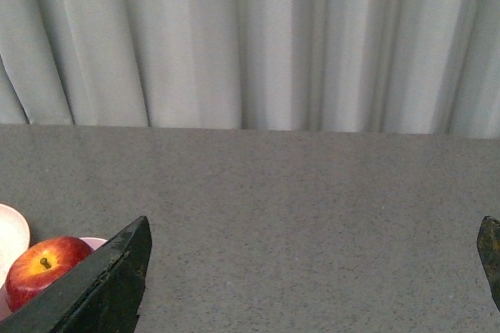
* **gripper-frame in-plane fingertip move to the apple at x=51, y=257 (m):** left 0.206; down 0.200
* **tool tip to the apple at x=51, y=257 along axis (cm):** 17.4
